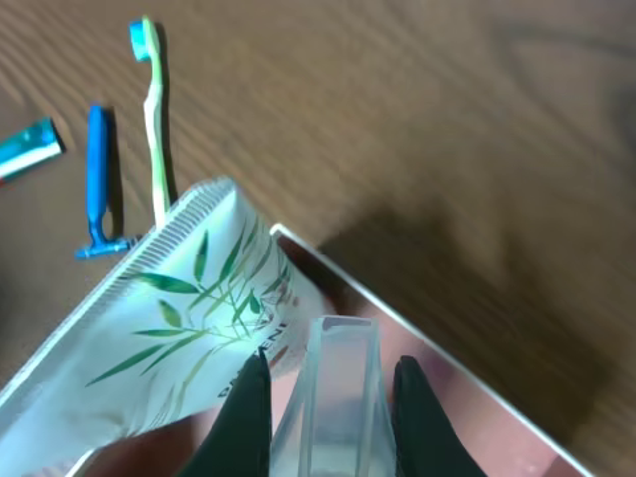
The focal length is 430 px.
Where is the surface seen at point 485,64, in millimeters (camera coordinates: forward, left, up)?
(287, -115, 119)

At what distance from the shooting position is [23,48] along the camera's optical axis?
35.3 centimetres

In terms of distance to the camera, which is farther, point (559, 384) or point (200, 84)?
point (200, 84)

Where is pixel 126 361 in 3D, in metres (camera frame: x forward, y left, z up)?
(0.091, 0.040, -0.026)

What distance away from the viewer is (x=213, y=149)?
1.017ft

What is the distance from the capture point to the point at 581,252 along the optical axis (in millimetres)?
257

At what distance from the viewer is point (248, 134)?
0.307m

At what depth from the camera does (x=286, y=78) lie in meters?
0.310

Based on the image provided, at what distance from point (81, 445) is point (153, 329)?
1.15 inches

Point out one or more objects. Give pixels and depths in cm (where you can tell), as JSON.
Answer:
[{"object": "tube", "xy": [167, 330], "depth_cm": 9.4}, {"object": "clear bottle", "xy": [339, 396]}]

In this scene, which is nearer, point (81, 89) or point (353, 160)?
point (353, 160)

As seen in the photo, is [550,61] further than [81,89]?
No

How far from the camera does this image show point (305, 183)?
11.58 inches

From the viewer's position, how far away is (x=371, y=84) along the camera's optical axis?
298mm

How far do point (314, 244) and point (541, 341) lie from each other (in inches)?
5.97

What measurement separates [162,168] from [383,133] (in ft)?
0.515

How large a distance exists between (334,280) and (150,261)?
0.204 meters

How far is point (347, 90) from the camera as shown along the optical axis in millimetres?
300
